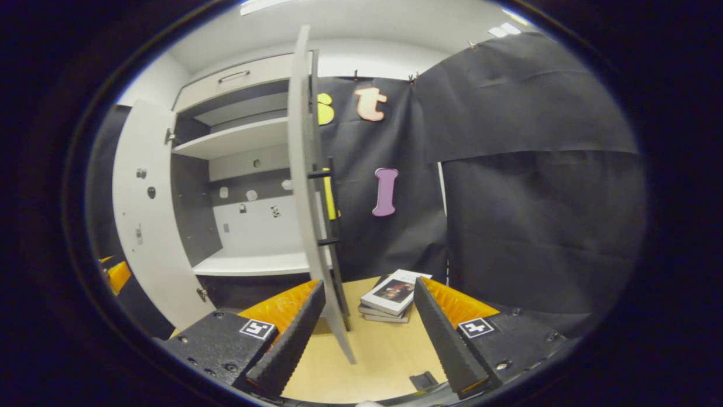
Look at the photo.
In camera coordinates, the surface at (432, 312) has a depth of 9.3 centimetres.
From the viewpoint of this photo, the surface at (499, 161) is 60.3 centimetres away.
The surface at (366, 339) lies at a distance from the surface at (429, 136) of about 113.6 centimetres.
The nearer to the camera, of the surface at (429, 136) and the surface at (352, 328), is the surface at (352, 328).
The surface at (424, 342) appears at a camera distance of 42.5 centimetres.
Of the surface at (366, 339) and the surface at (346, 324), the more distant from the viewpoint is the surface at (346, 324).
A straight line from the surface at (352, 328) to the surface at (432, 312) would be 65.6 centimetres long.
